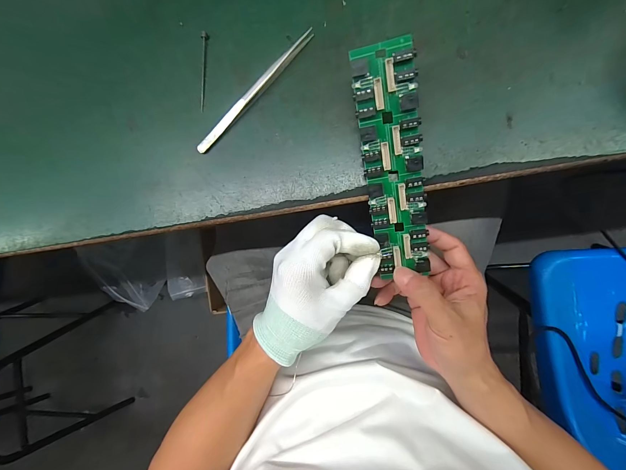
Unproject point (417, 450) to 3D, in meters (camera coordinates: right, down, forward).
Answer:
(0.090, 0.185, 0.248)

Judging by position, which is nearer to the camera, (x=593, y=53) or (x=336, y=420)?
(x=593, y=53)

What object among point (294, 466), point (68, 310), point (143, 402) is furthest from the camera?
point (68, 310)

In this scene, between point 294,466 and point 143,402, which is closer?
point 294,466

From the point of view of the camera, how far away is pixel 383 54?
0.653ft

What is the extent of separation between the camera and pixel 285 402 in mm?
291

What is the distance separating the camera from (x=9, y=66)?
0.29 meters

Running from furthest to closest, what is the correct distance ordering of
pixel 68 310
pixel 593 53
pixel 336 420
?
pixel 68 310 → pixel 336 420 → pixel 593 53

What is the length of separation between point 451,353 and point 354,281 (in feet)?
0.31

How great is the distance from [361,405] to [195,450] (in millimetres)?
167

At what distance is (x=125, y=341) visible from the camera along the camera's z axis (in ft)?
3.73

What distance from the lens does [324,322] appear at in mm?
233

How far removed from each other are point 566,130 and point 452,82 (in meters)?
0.09

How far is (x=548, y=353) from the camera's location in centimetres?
47.4

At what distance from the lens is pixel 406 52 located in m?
0.19

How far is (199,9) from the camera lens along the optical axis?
0.26 m

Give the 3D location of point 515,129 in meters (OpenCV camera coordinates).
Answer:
(0.153, -0.080, 0.218)

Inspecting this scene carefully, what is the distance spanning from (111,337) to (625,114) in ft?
4.82

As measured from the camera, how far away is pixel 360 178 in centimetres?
23.6

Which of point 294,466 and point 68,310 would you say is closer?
point 294,466

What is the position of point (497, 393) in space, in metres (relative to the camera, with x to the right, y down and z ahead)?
(0.152, 0.130, 0.238)

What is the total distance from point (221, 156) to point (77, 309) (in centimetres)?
148.8

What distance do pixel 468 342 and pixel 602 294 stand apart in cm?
42.2
